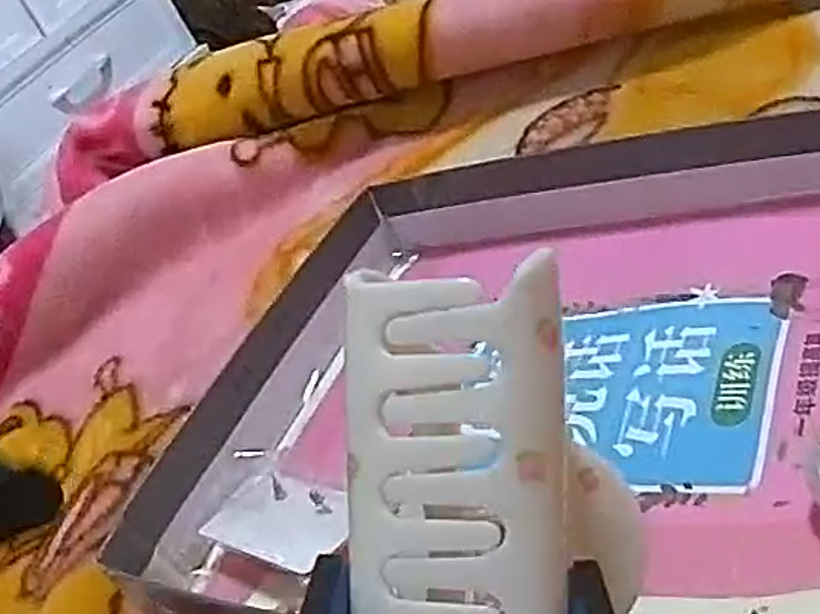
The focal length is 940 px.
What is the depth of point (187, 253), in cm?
56.2
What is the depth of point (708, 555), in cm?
25.0
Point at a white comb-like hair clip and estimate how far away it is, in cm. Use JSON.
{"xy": [449, 375], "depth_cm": 10.9}
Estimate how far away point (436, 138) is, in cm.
54.7
